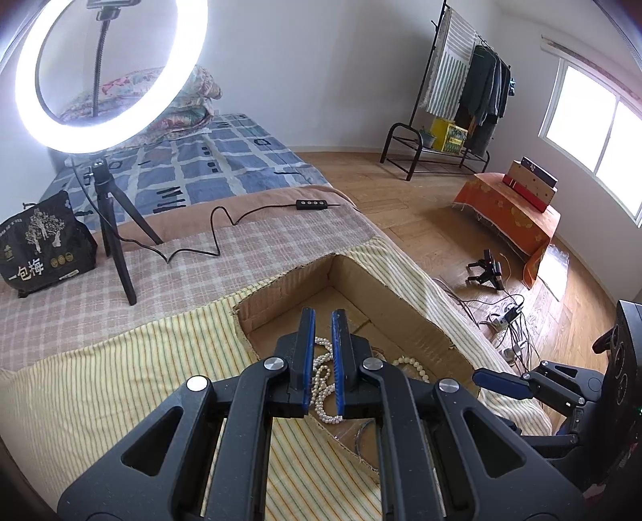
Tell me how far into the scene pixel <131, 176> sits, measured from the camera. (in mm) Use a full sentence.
Pixel <131, 176> sits 547 millimetres from the camera.
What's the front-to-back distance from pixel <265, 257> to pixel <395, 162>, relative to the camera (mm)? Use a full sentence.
The difference in camera distance, pixel <395, 162> minus pixel <265, 257>, is 1530 millimetres.
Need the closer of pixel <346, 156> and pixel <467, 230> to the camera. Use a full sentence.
Of pixel <467, 230> and pixel <346, 156>, the one nearer the lens is pixel <467, 230>.
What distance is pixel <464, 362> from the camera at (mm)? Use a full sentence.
In this image, the depth of pixel <464, 362> is roughly 237 millimetres.
